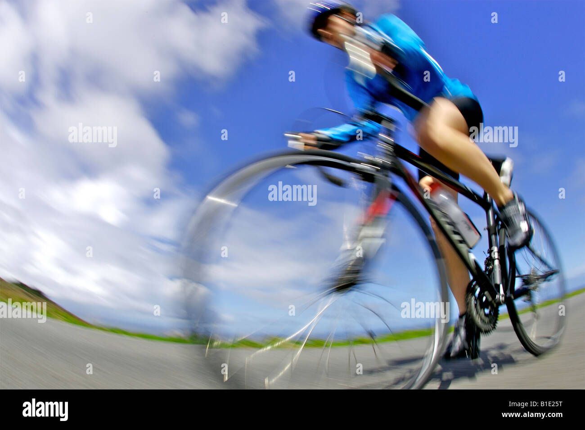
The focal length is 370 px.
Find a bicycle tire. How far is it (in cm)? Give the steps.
Pixel: (311, 159)
Opposite edges: (213, 187), (447, 325)
Apparent span = sqrt((447 - 213)^2 + (325 - 187)^2) = 272 px
Real span: about 58.7 cm
Depth = focal length * real span / apparent span = 370 * 58.7 / 272 = 79.8 cm
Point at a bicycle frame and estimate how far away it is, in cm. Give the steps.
Pixel: (453, 236)
Opposite edges: (381, 122), (506, 292)
Apparent span = sqrt((506 - 381)^2 + (292 - 122)^2) = 211 px
Real span: about 57.3 cm
Depth = focal length * real span / apparent span = 370 * 57.3 / 211 = 100.5 cm
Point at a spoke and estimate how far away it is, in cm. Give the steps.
Pixel: (301, 347)
Opposite edges: (266, 387), (335, 297)
Apparent span = sqrt((335 - 266)^2 + (387 - 297)^2) = 113 px
Real span: about 26.2 cm
Depth = focal length * real span / apparent span = 370 * 26.2 / 113 = 85.8 cm
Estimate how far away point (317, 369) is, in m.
0.90
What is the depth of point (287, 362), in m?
0.87
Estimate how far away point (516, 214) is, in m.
1.09
